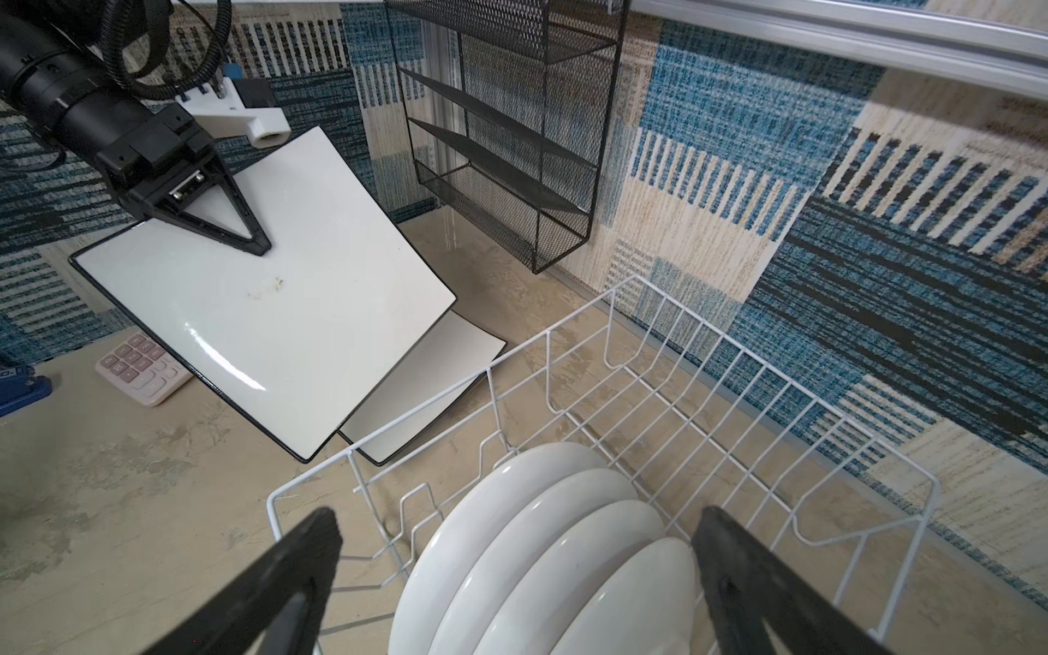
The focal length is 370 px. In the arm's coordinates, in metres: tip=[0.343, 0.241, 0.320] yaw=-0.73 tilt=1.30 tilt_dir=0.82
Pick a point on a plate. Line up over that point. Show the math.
Plate: at (595, 487)
Spot straight below the gripper: (496, 640)
Error right in the image ≈ 0.061 m
Error up in the image ≈ 0.073 m
Image right, in the arm's axes = (cos(yaw), sin(yaw)) = (cos(-0.73), sin(-0.73)) = (0.745, -0.667)
Image up, in the arm's axes = (-sin(yaw), cos(yaw)) = (0.667, 0.745)
Move = error right × image right + error up × image up = 0.061 × (0.745, -0.667) + 0.073 × (0.667, 0.745) = (0.094, 0.014) m
New position = tip + move = (0.343, 0.241) + (0.094, 0.014) = (0.437, 0.255) m
Length of the move = √(0.094² + 0.014²) = 0.095 m
Lined up to begin with (within 0.02 m)? 0.095 ≥ 0.02, so no
